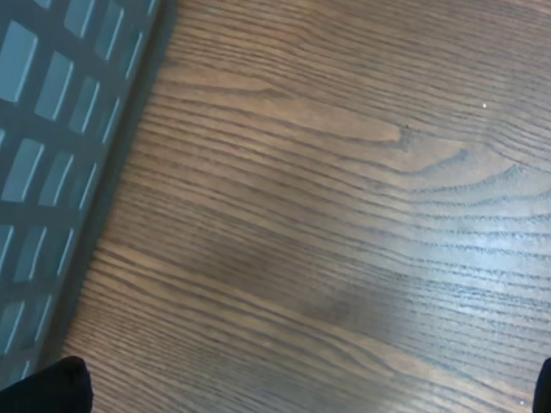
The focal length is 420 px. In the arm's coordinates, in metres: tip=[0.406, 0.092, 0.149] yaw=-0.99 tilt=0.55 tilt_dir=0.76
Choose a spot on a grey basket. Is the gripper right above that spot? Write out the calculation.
Grey basket: pixel (22, 73)
Spot straight below the gripper: (332, 310)
Offset right in the picture ≈ -0.103 m
Offset up in the picture ≈ 0.093 m
Picture right, in the arm's axes = (cos(yaw), sin(yaw)) = (cos(-0.99), sin(-0.99)) = (0.549, -0.836)
Picture up, in the arm's axes = (-sin(yaw), cos(yaw)) = (0.836, 0.549)
Move = offset right × picture right + offset up × picture up = -0.103 × (0.549, -0.836) + 0.093 × (0.836, 0.549) = (0.021, 0.137) m
Target = tip + move = (0.406, 0.092) + (0.021, 0.137) = (0.427, 0.229) m
Distance to move = √(0.021² + 0.137²) = 0.139 m
Lined up (within 0.02 m)? 0.139 ≥ 0.02, so no
